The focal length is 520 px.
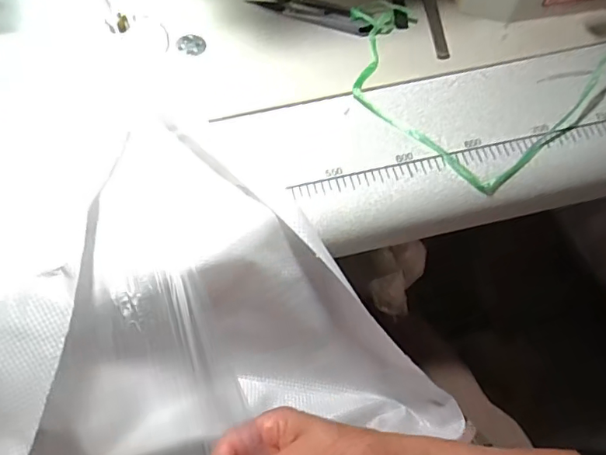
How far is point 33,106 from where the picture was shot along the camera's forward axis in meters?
0.344

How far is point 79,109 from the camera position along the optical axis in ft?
1.172

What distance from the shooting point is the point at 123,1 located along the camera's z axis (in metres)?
0.417

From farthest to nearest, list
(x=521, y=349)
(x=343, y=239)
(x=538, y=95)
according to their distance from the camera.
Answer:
(x=521, y=349)
(x=538, y=95)
(x=343, y=239)

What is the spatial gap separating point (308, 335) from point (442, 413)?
117mm

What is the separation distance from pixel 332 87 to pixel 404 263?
206mm

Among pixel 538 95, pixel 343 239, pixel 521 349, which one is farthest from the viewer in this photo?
pixel 521 349

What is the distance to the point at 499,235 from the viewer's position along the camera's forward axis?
814 mm

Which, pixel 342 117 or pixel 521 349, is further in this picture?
pixel 521 349

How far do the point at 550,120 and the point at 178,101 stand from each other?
0.850ft

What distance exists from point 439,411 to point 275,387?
0.414 feet

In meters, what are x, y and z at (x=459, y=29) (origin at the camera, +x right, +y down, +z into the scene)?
(0.121, -0.149, 0.419)

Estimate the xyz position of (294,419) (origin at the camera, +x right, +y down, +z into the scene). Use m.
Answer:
(-0.005, 0.123, 0.320)

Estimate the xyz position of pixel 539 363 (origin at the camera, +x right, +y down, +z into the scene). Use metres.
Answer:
(0.362, 0.209, 0.770)

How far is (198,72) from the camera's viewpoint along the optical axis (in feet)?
1.299

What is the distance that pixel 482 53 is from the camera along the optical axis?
40.3 cm

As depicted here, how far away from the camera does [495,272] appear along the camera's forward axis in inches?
32.52

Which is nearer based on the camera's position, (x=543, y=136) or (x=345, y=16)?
(x=543, y=136)

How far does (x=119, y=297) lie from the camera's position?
32.0 cm

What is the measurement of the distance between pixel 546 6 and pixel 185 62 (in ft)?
0.889

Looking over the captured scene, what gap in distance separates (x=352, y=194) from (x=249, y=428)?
166mm

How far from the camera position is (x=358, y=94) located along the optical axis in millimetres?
384

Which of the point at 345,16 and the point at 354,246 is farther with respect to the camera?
the point at 345,16
